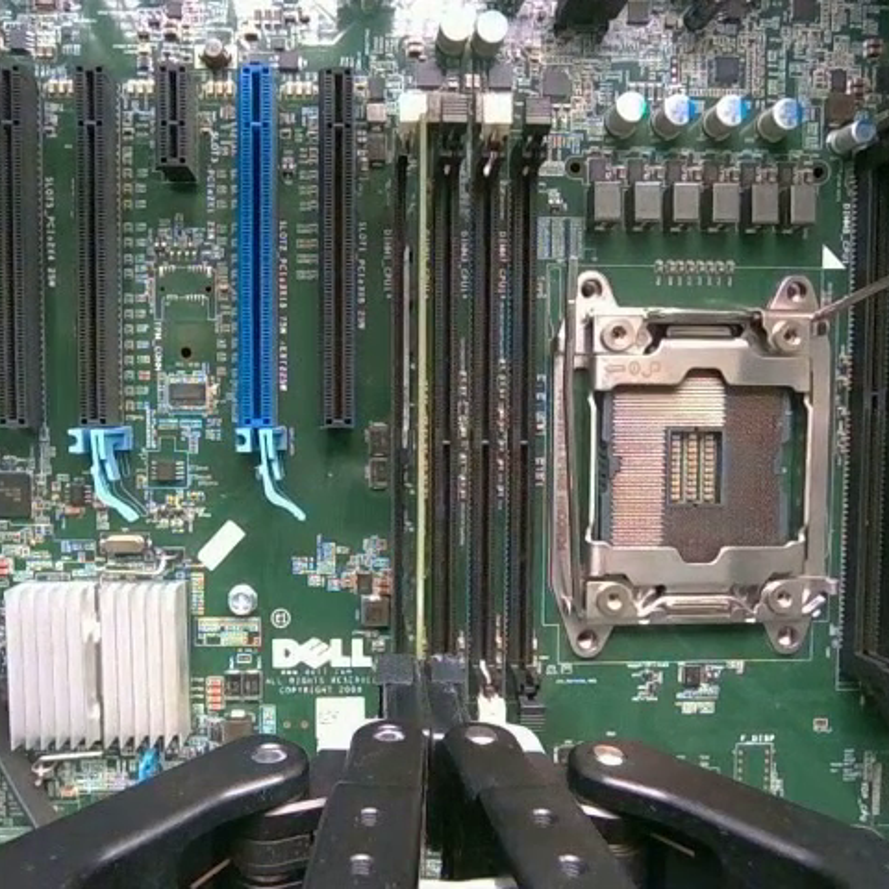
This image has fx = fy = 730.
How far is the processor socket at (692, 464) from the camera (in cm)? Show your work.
True size ≈ 8.3 cm
Endpoints: (692, 310), (692, 623)
Size in pixels = 623 − 310 = 313 px
Depth = focal length × true size ÷ size in pixels = 730 × 8.3 ÷ 313 = 19.4 cm
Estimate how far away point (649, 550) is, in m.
0.193
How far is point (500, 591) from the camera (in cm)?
19.4
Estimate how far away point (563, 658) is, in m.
0.198
